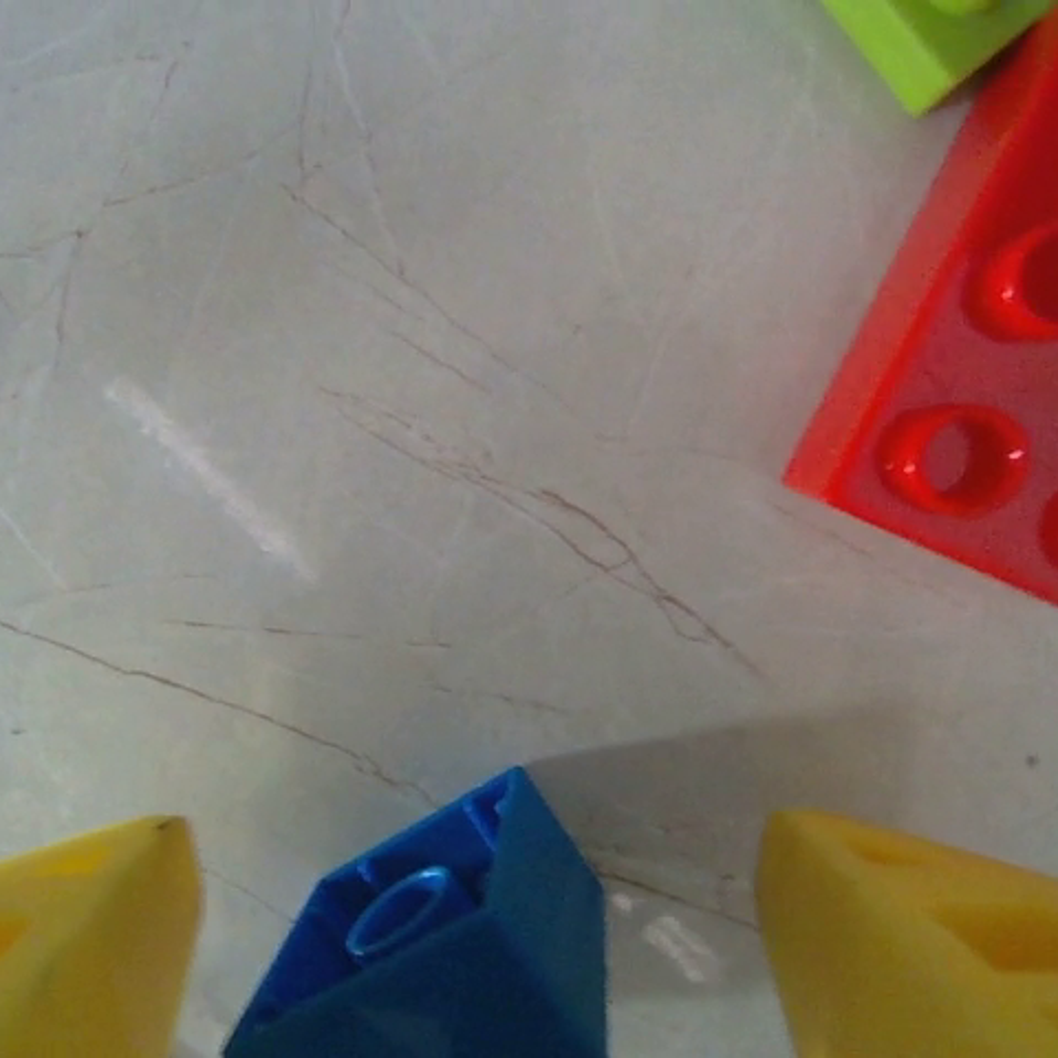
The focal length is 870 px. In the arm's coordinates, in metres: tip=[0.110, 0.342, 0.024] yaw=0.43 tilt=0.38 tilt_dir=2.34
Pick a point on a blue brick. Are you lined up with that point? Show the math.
Blue brick: at (430, 970)
Spot straight below the gripper: (475, 858)
Gap right in the image: about -0.002 m
Gap up in the image: about -0.001 m
Image right, in the arm's axes = (cos(yaw), sin(yaw)) = (cos(0.43), sin(0.43)) = (0.909, 0.417)
Image up, in the arm's axes = (-sin(yaw), cos(yaw)) = (-0.417, 0.909)
Move = gap right * image right + gap up * image up = -0.002 * (0.909, 0.417) + (-0.001) * (-0.417, 0.909) = (-0.001, -0.002) m
Target = tip + move = (0.110, 0.342) + (-0.001, -0.002) = (0.109, 0.340) m
Length of the move = sqrt((-0.001)^2 + (-0.002)^2) = 0.002 m
Lined up (within 0.02 m)? 0.002 < 0.02, so yes
